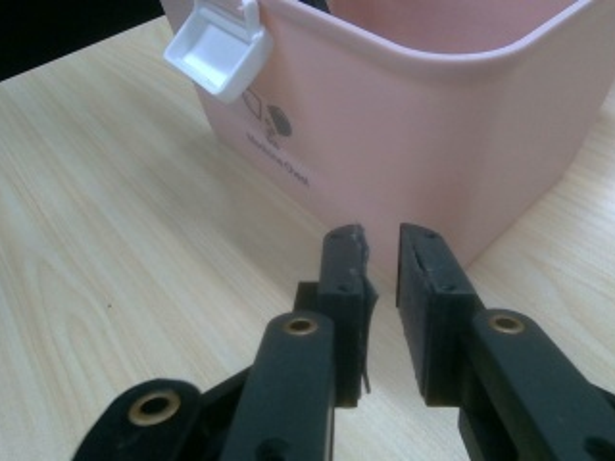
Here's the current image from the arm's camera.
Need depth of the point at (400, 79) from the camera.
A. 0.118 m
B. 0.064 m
A. 0.118 m

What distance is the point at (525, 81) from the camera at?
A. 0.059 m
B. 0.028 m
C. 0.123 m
C. 0.123 m

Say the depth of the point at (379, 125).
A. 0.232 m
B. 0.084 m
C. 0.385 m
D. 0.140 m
D. 0.140 m

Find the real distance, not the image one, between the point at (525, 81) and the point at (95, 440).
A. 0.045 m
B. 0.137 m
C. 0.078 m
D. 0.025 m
B. 0.137 m

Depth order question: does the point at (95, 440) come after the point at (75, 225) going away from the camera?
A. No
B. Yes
A. No

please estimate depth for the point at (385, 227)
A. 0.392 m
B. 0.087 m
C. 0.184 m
C. 0.184 m

